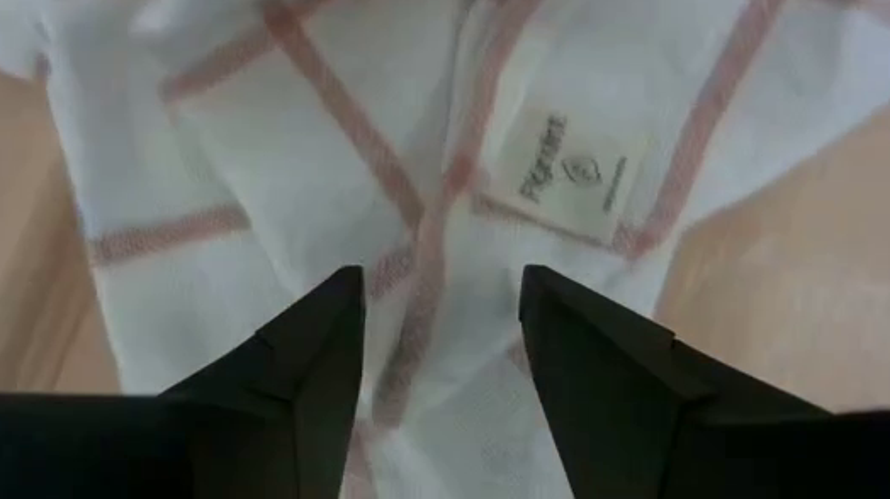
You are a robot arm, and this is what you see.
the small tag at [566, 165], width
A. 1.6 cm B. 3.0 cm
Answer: B.
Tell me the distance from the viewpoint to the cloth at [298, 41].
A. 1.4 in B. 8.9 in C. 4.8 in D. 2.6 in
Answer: C.
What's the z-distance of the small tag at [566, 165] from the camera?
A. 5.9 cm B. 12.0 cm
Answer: B.
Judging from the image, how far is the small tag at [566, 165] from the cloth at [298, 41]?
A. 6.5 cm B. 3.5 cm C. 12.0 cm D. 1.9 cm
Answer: A.
